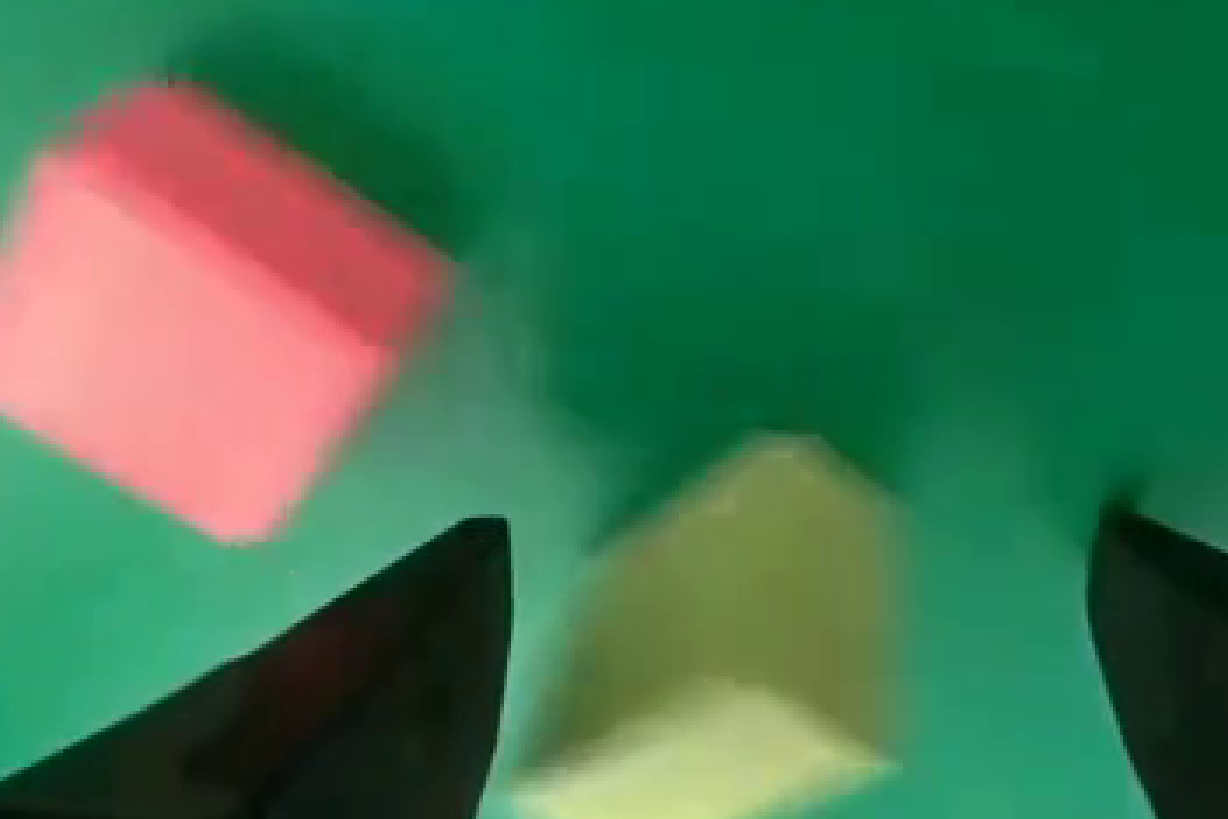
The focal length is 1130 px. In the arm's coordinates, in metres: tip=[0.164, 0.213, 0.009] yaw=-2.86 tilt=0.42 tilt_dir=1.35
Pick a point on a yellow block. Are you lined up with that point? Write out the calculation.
Yellow block: at (732, 649)
Going straight down, the gripper lands at: (794, 557)
Error right in the picture ≈ -0.003 m
Error up in the picture ≈ 0.010 m, after correcting for the viewing angle (in raw pixels, the point is below the landing spot)
Picture right, in the arm's axes = (cos(yaw), sin(yaw)) = (cos(-2.86), sin(-2.86)) = (-0.961, -0.278)
Picture up, in the arm's axes = (-sin(yaw), cos(yaw)) = (0.278, -0.961)
Move = error right · picture right + error up · picture up = -0.003 · (-0.961, -0.278) + 0.010 · (0.278, -0.961) = (0.006, -0.009) m
New position = tip + move = (0.164, 0.213) + (0.006, -0.009) = (0.170, 0.204) m
Length of the move = √(0.006² + (-0.009)²) = 0.011 m
Lined up (within 0.02 m)? 0.011 < 0.02, so yes
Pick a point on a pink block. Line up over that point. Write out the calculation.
Pink block: at (194, 306)
Going straight down, the gripper lands at: (794, 557)
Error right in the picture ≈ -0.051 m
Error up in the picture ≈ 0.027 m
Picture right, in the arm's axes = (cos(yaw), sin(yaw)) = (cos(-2.86), sin(-2.86)) = (-0.961, -0.278)
Picture up, in the arm's axes = (-sin(yaw), cos(yaw)) = (0.278, -0.961)
Move = error right · picture right + error up · picture up = -0.051 · (-0.961, -0.278) + 0.027 · (0.278, -0.961) = (0.057, -0.012) m
New position = tip + move = (0.164, 0.213) + (0.057, -0.012) = (0.221, 0.201) m
Length of the move = √(0.057² + (-0.012)²) = 0.058 m
Lined up before the move (within 0.02 m)? 0.058 ≥ 0.02, so no
